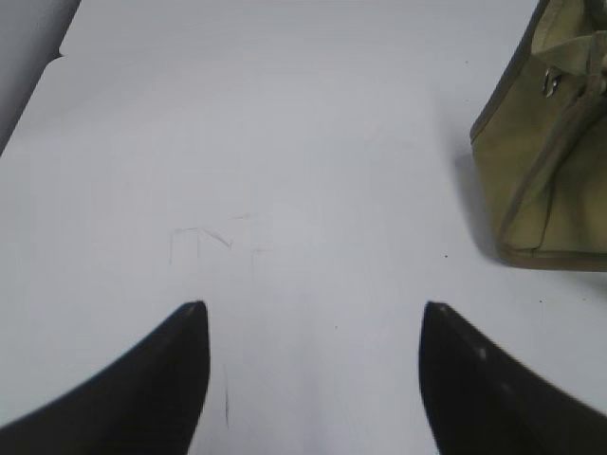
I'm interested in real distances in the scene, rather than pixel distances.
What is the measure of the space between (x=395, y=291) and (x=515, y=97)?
19.2 centimetres

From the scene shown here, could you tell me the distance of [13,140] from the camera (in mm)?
533

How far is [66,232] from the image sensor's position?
0.444 meters

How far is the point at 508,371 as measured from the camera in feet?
0.279

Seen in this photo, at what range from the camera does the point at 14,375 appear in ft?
1.164

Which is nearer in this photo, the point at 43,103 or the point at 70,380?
the point at 70,380

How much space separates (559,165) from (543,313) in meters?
0.119

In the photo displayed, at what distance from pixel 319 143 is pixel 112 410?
0.464m

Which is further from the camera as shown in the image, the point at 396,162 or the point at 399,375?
the point at 396,162

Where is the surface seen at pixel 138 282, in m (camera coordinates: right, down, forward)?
(-0.143, 0.062, 0.406)

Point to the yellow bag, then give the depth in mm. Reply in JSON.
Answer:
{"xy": [546, 160], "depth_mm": 341}

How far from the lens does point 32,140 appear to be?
0.532 meters

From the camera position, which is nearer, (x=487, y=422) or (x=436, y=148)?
(x=487, y=422)

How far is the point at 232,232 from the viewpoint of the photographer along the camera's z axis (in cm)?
44.0

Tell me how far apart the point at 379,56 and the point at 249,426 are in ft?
1.621

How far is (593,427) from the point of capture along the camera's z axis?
0.222 feet

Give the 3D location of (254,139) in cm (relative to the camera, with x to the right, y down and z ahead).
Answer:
(-5.5, -8.2, 52.8)

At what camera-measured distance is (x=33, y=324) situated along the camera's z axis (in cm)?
38.2
